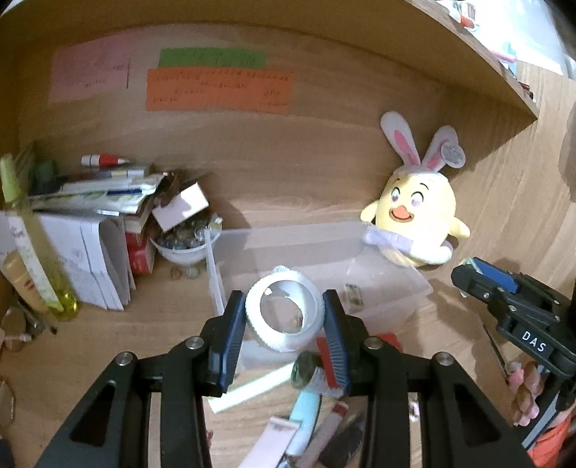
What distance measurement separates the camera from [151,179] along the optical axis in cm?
25.8

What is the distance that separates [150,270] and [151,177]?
4.95 inches

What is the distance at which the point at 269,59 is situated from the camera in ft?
0.90

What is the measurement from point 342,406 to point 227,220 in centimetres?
32.7

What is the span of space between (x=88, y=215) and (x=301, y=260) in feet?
0.98

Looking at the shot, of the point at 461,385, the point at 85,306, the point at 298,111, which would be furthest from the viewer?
the point at 298,111

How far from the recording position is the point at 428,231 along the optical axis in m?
0.34

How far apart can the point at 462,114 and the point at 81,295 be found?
68.8cm

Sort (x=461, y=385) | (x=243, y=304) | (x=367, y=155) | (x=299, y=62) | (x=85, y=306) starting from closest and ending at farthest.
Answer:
(x=461, y=385), (x=243, y=304), (x=85, y=306), (x=299, y=62), (x=367, y=155)

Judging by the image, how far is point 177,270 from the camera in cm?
32.2

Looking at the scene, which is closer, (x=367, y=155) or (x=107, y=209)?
(x=107, y=209)

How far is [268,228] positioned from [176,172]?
0.480ft

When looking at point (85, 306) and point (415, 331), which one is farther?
point (415, 331)

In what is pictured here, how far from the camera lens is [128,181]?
23.6 centimetres

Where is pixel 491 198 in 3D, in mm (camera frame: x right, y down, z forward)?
(351, -63, 306)

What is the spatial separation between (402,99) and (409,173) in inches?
5.54

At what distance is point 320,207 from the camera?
17.71 inches

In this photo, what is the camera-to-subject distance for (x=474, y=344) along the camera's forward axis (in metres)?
0.28

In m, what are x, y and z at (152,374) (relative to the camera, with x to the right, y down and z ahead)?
(-0.045, 0.046, 0.061)

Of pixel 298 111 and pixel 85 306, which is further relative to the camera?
pixel 298 111

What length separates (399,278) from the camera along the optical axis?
0.32m

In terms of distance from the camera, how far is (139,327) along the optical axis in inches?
9.39

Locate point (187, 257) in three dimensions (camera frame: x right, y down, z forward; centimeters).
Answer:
(-13.3, 3.1, 30.0)
